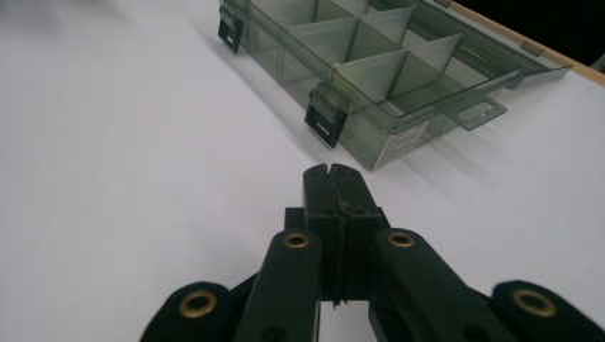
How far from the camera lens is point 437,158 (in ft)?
0.646

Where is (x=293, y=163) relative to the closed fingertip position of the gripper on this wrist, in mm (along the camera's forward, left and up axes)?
(65, 14, 13)

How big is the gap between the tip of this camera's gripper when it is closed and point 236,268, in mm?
54

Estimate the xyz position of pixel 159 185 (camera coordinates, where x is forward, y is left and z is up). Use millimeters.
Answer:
(155, 71, -7)

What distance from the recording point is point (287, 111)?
20.7 centimetres

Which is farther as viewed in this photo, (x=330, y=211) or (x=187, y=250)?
(x=187, y=250)

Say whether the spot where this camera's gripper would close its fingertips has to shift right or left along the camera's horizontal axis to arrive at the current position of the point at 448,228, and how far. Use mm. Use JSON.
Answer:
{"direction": "right", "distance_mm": 69}

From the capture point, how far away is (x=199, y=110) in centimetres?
19.5

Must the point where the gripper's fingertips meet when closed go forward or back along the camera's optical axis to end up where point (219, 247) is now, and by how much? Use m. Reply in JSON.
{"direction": "forward", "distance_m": 0.026}

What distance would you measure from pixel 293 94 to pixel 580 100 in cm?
26.2

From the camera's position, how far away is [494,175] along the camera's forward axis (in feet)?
0.637

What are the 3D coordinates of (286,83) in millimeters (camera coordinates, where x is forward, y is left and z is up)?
(215, 11, 62)

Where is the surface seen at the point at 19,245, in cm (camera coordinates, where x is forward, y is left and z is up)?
(12.6, 11.6, -3.0)

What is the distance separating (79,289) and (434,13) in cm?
28.3

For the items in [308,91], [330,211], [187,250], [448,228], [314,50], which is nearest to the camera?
[330,211]

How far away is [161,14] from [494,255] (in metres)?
0.308

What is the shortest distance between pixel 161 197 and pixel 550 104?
310 mm

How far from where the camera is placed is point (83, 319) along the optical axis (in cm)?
11.2

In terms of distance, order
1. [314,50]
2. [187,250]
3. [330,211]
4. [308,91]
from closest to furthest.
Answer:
[330,211] < [187,250] < [308,91] < [314,50]

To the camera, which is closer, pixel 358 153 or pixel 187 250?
pixel 187 250

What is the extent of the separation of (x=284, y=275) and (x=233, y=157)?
0.121m

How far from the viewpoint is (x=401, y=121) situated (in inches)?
5.96

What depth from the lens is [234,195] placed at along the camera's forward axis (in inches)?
6.19

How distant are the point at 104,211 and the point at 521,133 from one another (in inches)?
10.77

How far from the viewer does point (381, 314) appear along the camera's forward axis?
0.070 meters

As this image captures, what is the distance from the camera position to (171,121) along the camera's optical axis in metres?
0.186
